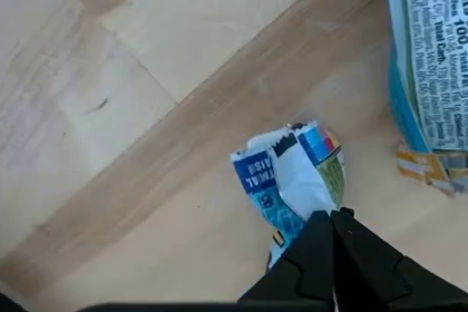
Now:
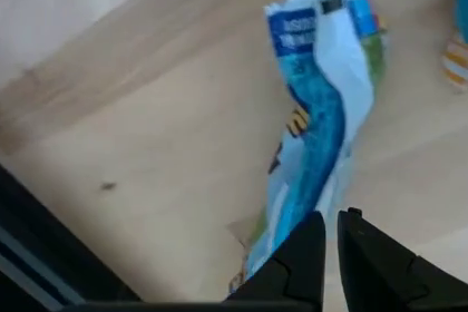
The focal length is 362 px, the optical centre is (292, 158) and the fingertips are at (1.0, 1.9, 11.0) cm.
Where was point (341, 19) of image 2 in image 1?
[296, 153]
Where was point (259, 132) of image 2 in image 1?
[244, 252]
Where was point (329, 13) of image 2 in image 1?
[283, 153]
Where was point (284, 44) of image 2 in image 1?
[251, 184]
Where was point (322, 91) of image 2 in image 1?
[289, 219]
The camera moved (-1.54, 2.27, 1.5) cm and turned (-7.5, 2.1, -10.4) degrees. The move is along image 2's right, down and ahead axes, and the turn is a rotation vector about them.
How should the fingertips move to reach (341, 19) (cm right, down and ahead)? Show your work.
Same point in image 1: (296, 153)
Lens distortion: small
Without the rotation = (296, 153) rotated by (7.5, -2.1, 10.4) degrees = (288, 105)
Parallax in y = 105 - 19 = 86 px
Pixels from centre = 105 - 158 = -53 px
Depth = (focal length * move down - pixels from centre * move ahead) / parallax = (362 * 2.27 - (-53) * 1.5) / 86 = (821.74 - (-79.5)) / 86 = 901.24 / 86 = 10.5 cm
Right of the camera = (x - centre x) * depth / focal length = (341 - 292) * 10.5 / 362 = 1.4 cm
Down from the camera = (y - centre y) * depth / focal length = (19 - 158) * 10.5 / 362 = -4.0 cm
Offset = (right, down, depth) - fingertips = (1.4, -4.0, 10.5) - (1.0, 1.9, 11.0) = (0.4, -5.9, -0.5) cm
Would the fingertips close on that exact spot? no
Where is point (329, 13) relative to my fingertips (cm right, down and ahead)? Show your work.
Same point in image 1: (283, 153)
Lens distortion: small
Without the rotation = (283, 153) rotated by (7.5, -2.1, 10.4) degrees = (275, 103)
Parallax in y = 103 - 13 = 90 px
Pixels from centre = 103 - 158 = -55 px
Depth = (focal length * move down - pixels from centre * move ahead) / parallax = (362 * 2.27 - (-55) * 1.5) / 90 = (821.74 - (-82.5)) / 90 = 904.24 / 90 = 10.0 cm
Right of the camera = (x - centre x) * depth / focal length = (329 - 292) * 10.0 / 362 = 1.0 cm
Down from the camera = (y - centre y) * depth / focal length = (13 - 158) * 10.0 / 362 = -4.0 cm
Offset = (right, down, depth) - fingertips = (1.0, -4.0, 10.0) - (1.0, 1.9, 11.0) = (0.0, -5.9, -1.0) cm
Would the fingertips close on that exact spot? no
